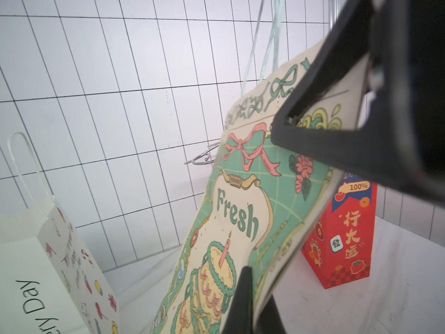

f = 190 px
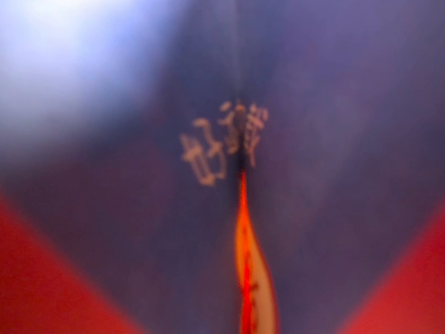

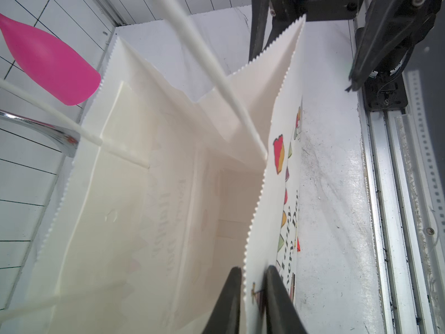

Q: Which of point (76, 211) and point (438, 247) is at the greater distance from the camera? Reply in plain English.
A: Point (438, 247).
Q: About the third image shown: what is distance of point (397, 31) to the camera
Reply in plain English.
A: The depth is 0.110 m.
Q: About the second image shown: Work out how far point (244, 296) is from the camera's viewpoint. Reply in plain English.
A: Estimated at 0.074 m.
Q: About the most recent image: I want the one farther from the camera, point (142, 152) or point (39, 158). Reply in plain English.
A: Point (39, 158), I'd say.
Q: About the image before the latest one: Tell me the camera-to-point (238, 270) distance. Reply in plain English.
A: 0.080 m, roughly.
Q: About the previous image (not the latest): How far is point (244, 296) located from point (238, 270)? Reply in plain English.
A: Somewhere around 0.009 m.
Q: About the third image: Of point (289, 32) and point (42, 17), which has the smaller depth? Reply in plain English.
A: Point (289, 32), I think.
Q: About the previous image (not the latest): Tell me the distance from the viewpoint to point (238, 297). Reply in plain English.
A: About 0.073 m from the camera.
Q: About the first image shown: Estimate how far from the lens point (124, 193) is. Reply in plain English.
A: I'd estimate 0.595 m.
